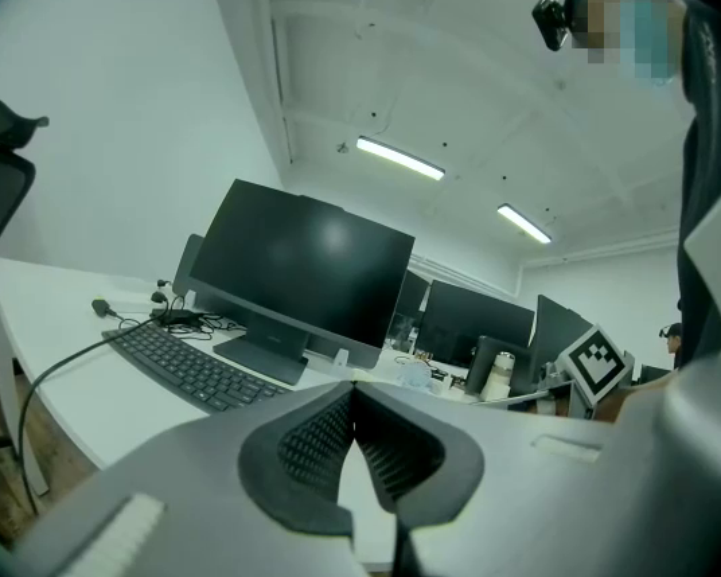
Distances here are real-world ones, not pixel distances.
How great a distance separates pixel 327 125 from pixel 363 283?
312.2 centimetres

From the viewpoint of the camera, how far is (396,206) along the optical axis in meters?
3.408

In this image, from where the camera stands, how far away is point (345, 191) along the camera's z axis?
3300 millimetres

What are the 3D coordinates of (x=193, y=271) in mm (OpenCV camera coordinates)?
(-432, -43, 430)

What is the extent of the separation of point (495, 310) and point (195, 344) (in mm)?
1207

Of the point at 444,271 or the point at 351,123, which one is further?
the point at 444,271

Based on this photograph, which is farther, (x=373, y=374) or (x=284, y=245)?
(x=373, y=374)

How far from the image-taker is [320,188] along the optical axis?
10.668 ft

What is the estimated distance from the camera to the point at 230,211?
1.503ft

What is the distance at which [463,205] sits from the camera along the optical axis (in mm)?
3335

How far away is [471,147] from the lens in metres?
2.269

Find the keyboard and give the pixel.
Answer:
(188,366)

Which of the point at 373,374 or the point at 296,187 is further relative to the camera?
the point at 296,187

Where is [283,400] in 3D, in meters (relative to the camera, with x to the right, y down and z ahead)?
(-0.033, 0.049, 0.080)

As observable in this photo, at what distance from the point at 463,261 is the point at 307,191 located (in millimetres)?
3063

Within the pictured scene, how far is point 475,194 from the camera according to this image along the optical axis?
301.7 cm

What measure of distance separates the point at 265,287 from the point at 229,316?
0.300 m

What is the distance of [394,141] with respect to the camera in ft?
8.474
